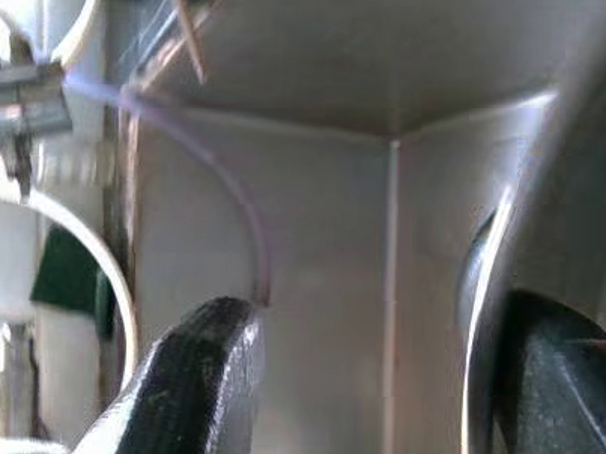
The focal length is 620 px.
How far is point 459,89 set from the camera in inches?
15.39

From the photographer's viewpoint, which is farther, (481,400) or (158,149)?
(158,149)

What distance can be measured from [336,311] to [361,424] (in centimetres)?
10.2

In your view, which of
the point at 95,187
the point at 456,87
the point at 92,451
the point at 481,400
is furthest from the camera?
the point at 95,187

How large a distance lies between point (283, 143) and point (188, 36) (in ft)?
0.619

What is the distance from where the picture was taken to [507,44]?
317 mm

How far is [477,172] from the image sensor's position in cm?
44.2

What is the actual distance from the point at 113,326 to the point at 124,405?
39.9 centimetres

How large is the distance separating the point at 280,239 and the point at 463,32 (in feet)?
0.751

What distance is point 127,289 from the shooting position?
1.392ft

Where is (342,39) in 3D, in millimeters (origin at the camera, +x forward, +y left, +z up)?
(322, -21, 97)

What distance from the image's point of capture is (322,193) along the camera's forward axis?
19.64 inches

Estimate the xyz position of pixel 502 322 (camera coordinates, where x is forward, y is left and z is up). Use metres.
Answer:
(0.087, -0.029, -0.014)

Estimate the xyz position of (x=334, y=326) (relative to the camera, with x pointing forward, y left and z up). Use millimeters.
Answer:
(501, -27, -84)

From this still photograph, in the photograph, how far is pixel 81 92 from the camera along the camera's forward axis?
1.433ft

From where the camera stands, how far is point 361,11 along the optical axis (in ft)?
0.946

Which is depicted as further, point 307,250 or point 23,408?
point 307,250

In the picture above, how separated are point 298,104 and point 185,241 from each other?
0.422 feet

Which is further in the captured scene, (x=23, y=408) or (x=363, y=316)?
(x=363, y=316)

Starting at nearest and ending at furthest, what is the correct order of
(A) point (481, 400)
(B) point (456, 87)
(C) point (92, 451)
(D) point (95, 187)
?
(C) point (92, 451), (A) point (481, 400), (B) point (456, 87), (D) point (95, 187)

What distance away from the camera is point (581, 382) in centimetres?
6.6

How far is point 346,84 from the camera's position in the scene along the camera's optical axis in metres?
0.390
